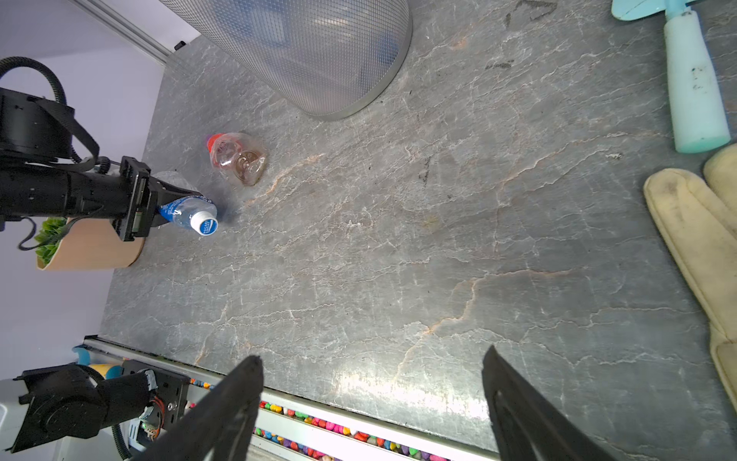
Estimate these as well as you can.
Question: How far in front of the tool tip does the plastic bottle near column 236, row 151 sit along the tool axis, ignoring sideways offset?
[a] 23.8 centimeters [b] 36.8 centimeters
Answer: [b] 36.8 centimeters

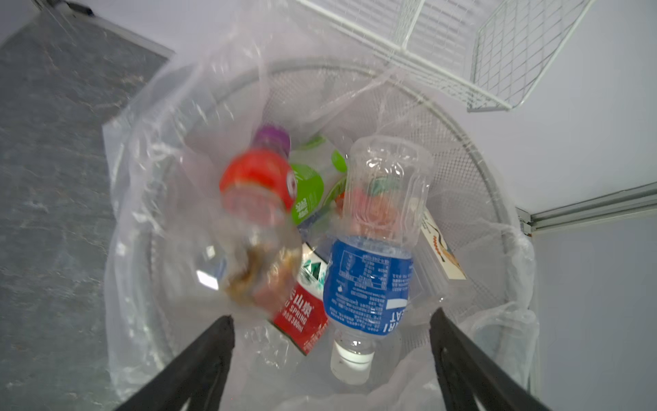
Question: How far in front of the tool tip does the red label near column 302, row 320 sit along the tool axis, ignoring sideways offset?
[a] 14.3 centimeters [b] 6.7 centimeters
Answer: [b] 6.7 centimeters

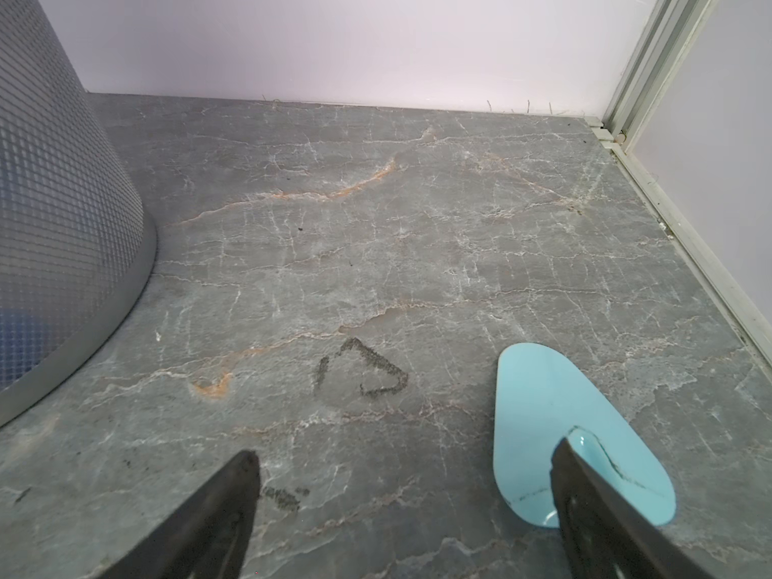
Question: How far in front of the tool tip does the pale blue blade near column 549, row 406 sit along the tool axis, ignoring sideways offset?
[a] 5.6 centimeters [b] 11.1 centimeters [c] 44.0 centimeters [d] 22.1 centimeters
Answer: [a] 5.6 centimeters

